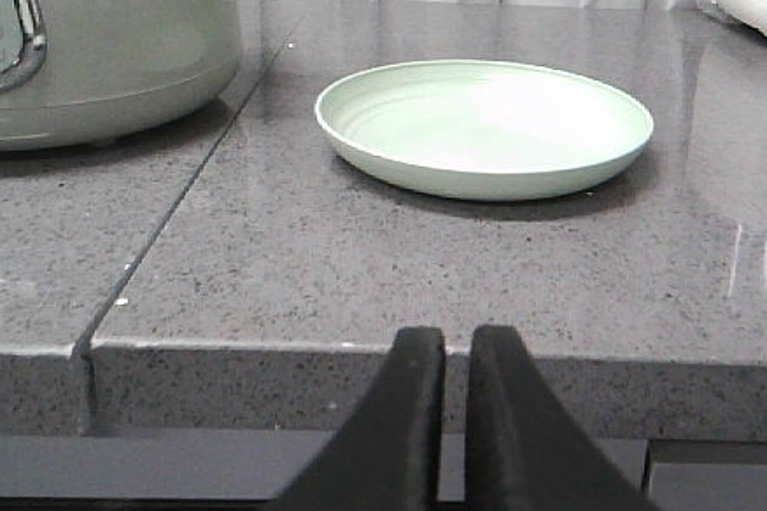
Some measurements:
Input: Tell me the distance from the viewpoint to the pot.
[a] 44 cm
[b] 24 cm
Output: a
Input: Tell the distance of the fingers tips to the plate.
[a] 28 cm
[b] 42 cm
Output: b
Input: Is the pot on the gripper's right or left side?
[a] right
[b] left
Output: b
